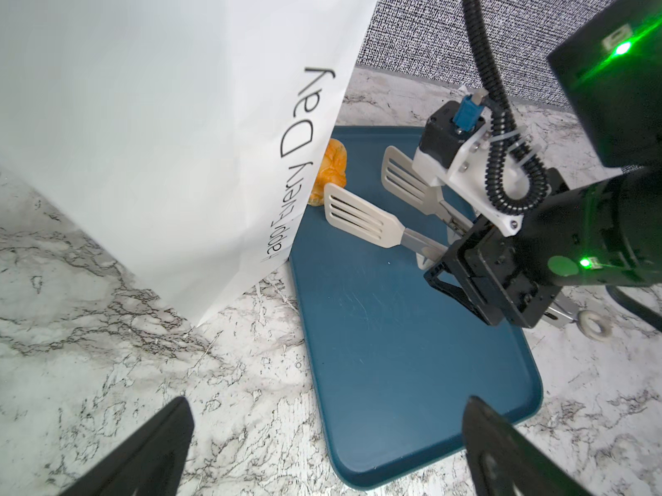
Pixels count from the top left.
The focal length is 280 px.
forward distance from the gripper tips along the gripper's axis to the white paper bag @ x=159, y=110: 17mm.
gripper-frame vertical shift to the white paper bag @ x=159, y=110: Up by 87mm.
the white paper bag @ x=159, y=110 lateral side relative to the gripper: Left.
